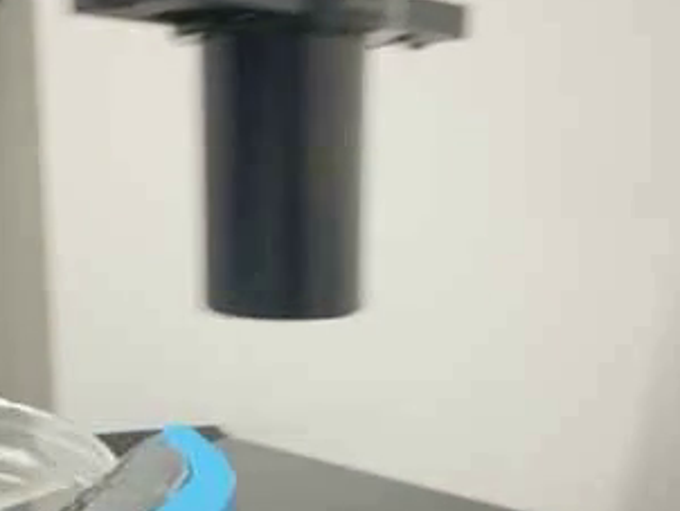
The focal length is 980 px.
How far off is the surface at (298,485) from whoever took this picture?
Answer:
35.2 centimetres
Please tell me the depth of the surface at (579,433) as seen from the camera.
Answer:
45.0 centimetres
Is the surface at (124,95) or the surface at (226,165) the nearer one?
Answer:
the surface at (226,165)
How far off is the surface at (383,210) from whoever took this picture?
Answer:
49.2 centimetres
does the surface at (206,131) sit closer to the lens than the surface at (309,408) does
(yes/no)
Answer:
yes
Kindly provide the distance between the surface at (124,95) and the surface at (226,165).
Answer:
36.8 centimetres
